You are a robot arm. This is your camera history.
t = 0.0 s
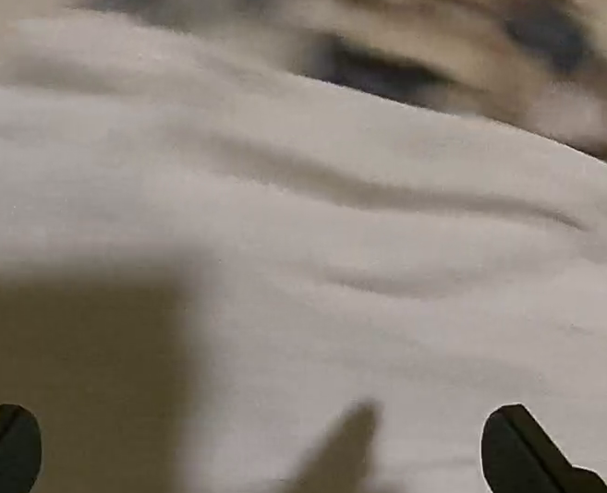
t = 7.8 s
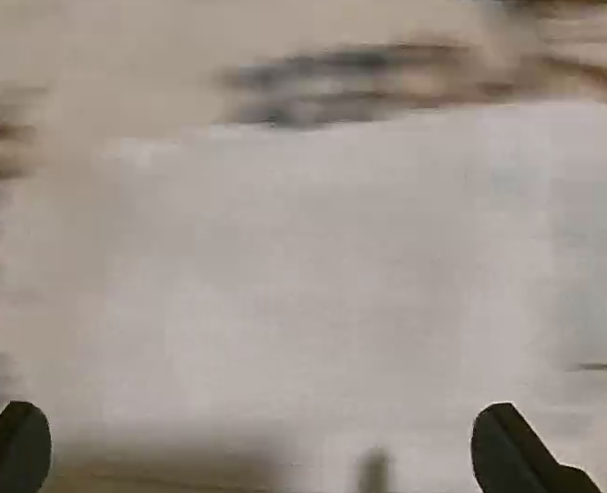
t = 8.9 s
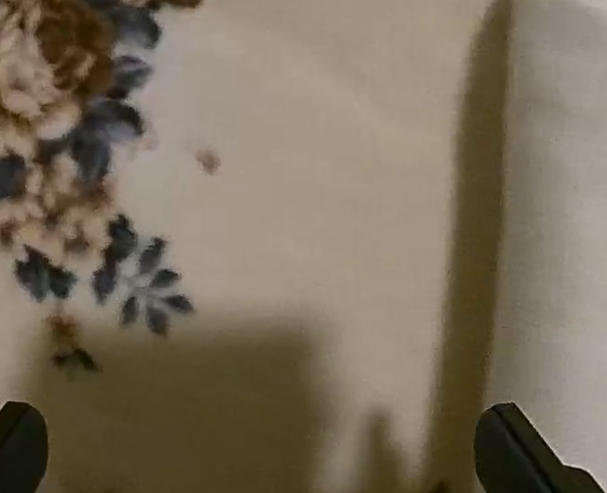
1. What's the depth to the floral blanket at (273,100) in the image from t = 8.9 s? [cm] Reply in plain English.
Close to 20.0 centimeters.
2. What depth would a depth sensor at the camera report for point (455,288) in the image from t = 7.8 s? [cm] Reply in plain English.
Its depth is about 23.5 centimeters.
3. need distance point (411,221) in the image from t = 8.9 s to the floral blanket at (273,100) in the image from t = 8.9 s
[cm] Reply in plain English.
~6.6 centimeters
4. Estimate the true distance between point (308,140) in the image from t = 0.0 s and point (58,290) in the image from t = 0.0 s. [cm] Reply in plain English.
Close to 9.6 centimeters.
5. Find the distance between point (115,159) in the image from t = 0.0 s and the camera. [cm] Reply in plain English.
17.7 centimeters, roughly.
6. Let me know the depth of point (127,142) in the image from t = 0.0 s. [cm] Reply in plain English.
The depth is 17.8 centimeters.
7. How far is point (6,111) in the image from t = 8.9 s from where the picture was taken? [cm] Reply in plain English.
It's about 23.0 centimeters away.
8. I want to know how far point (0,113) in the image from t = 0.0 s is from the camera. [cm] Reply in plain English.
The camera is 17.3 centimeters from point (0,113) in the image from t = 0.0 s.
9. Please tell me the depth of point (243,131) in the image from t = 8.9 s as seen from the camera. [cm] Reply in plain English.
Estimated at 20.1 centimeters.
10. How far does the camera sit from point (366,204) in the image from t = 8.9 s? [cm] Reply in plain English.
18.8 centimeters, roughly.
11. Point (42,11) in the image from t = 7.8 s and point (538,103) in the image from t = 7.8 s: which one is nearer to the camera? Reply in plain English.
Point (538,103) in the image from t = 7.8 s, by the look of it.
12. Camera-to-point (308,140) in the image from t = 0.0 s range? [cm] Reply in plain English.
Approximately 18.3 centimeters.
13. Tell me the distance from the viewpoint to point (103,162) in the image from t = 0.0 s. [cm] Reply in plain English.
17.7 centimeters from the camera.
